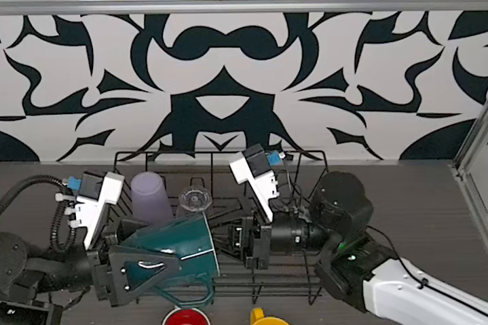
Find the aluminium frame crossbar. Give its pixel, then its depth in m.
(201, 2), 0.954 m
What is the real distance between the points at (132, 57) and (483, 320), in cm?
82.4
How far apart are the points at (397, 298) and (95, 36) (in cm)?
77.5
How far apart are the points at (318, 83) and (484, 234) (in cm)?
50.7
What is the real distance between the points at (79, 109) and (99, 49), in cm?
16.7
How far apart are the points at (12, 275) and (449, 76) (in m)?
0.989
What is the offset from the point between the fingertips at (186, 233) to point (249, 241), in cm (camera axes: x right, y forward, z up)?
8.1, -1.6, -1.1
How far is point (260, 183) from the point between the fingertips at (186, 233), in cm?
11.6
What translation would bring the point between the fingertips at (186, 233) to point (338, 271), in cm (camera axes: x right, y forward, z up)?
18.8, -3.5, -4.7
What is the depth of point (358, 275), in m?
0.609
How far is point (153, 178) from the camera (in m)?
0.993
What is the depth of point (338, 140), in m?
1.234
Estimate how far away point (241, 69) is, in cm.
109.0
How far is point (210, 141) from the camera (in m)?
1.234
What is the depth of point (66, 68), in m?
1.084
